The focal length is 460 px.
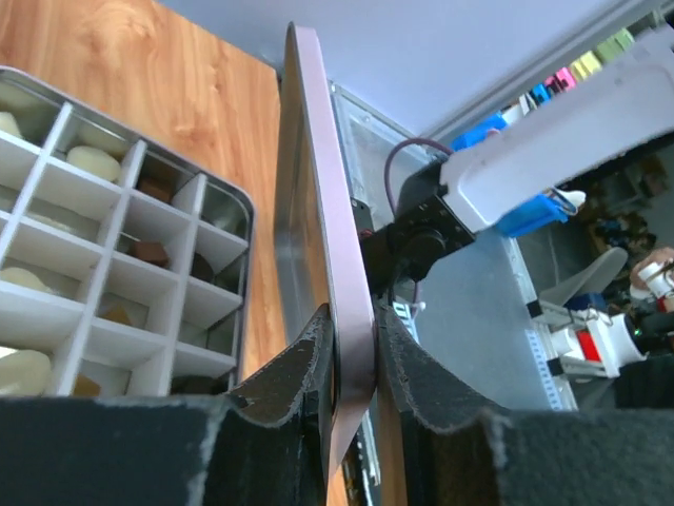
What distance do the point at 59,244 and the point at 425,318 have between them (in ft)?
1.386

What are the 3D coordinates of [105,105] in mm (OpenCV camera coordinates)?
(-184, -117, 372)

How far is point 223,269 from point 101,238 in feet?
0.274

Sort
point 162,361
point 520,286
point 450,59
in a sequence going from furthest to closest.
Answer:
point 520,286
point 450,59
point 162,361

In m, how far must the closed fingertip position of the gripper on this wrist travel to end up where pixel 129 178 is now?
0.200

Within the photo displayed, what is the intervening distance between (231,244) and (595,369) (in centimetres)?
82.5

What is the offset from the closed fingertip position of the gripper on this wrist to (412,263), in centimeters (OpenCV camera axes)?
(6.5, -0.9, 27.8)

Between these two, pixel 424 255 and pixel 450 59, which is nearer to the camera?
pixel 424 255

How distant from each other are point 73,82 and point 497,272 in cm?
68.1

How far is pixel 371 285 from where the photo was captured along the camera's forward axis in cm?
47.4

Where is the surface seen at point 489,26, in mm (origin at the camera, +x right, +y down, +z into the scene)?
(212, -314, 621)

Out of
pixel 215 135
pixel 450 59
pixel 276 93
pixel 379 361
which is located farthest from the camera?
pixel 450 59

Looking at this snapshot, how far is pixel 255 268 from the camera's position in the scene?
0.406 metres

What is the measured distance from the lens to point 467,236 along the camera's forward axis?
1.321 feet

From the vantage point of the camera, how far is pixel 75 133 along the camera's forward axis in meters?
0.291

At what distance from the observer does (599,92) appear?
0.310 meters

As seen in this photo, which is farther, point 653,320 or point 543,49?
point 653,320

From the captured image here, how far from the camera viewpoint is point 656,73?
285 mm

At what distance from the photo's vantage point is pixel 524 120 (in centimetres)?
35.6

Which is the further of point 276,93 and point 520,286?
point 520,286

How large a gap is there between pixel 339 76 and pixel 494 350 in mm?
461

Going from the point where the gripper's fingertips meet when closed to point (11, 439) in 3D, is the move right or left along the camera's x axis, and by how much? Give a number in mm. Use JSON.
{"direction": "left", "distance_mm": 30}

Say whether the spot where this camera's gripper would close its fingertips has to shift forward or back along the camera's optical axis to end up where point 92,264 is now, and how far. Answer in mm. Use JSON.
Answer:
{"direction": "forward", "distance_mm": 109}

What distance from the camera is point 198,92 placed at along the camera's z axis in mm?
455

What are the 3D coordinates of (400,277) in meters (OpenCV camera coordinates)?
(0.065, 0.025, 0.459)

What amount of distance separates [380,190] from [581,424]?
0.600 meters

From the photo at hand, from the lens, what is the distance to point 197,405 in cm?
3.5
